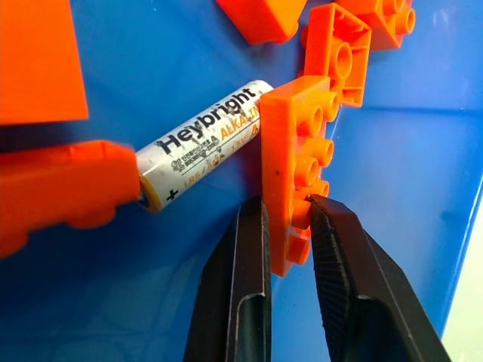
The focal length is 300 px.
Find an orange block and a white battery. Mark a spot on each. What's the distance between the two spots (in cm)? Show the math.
Orange block: at (296, 111), depth ~ 8.1 cm
White battery: at (173, 162), depth ~ 7.0 cm
Gap across the image ~ 3.4 cm
Depth gap = 8.1 - 7.0 = 1.1 cm
Total distance = sqrt(gap across the image**2 + depth gap**2) = sqrt(3.4**2 + 1.1**2) = 3.6 cm
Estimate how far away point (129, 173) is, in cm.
6.1
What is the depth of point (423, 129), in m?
0.126
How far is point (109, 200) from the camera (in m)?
0.059
